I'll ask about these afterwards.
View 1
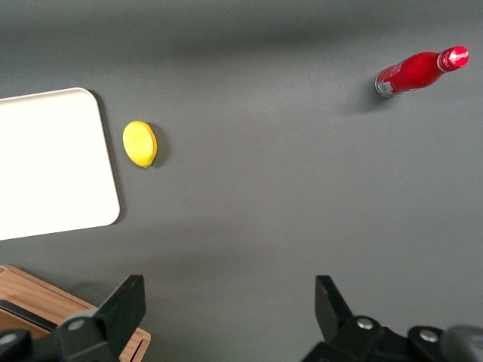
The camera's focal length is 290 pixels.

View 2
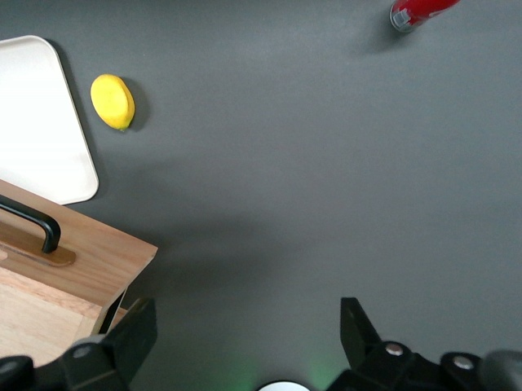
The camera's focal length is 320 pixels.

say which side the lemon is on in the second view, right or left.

left

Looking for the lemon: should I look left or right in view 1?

left

